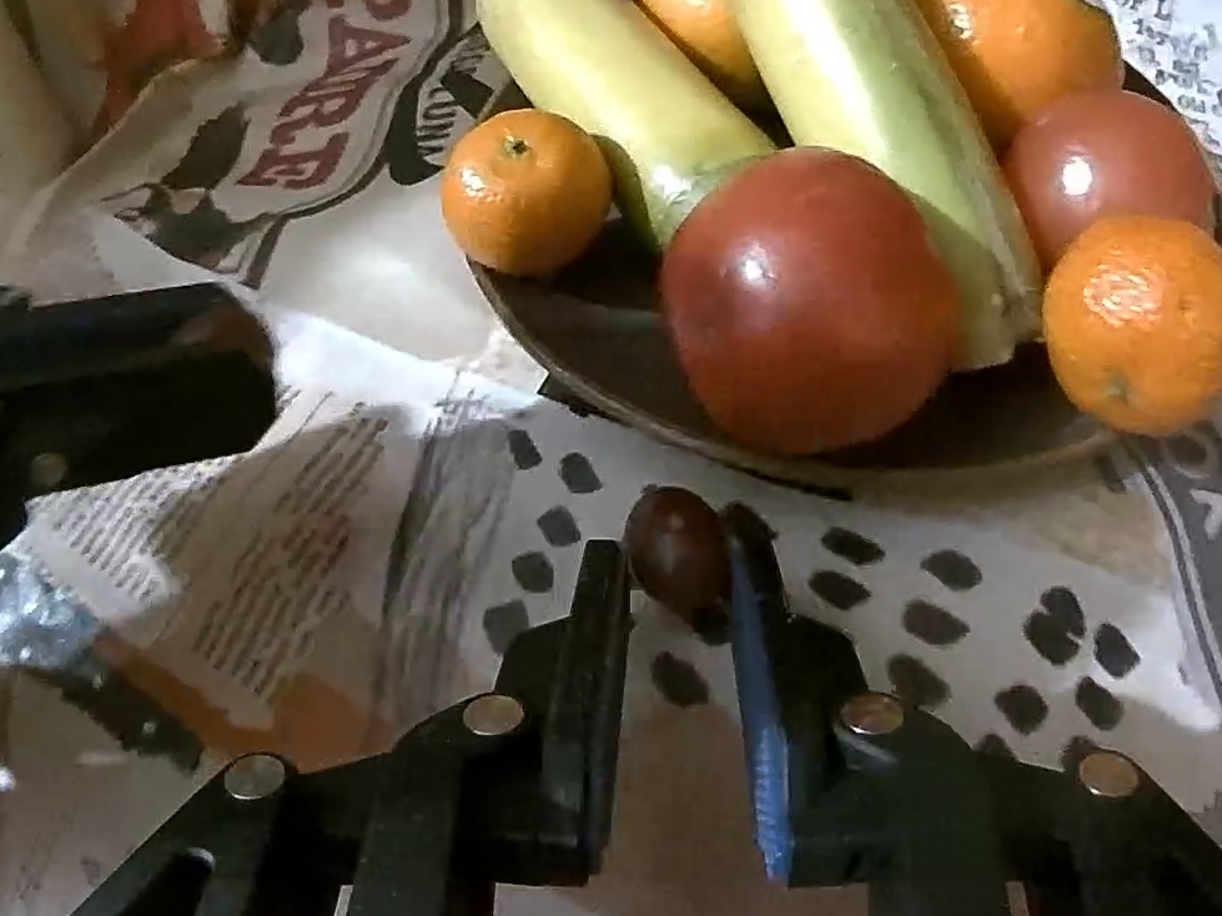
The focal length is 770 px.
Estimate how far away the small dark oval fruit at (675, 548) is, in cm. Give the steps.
Real span: about 2.3 cm
Edge pixels: (672, 487), (679, 619)
Span in pixels = sqrt((679 - 672)^2 + (619 - 487)^2) = 132 px
Distance = focal length * real span / span in pixels = 770 * 2.3 / 132 = 13.4 cm
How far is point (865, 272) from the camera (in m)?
0.10
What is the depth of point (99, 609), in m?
0.13
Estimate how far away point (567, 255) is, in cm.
15.3
